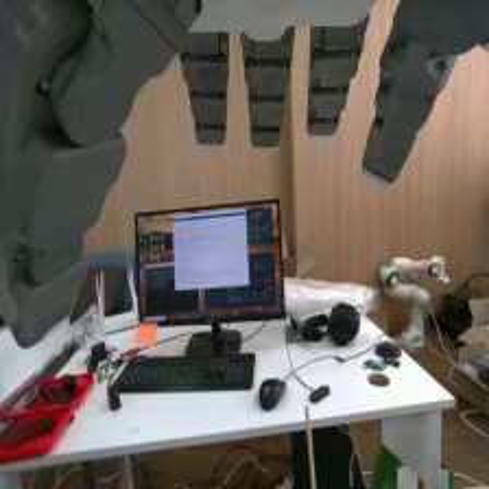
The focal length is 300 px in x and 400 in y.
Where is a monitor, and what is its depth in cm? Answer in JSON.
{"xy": [219, 263], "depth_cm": 105.4}
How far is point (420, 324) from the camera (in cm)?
238.1
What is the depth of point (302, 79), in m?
2.422
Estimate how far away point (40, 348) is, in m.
1.100
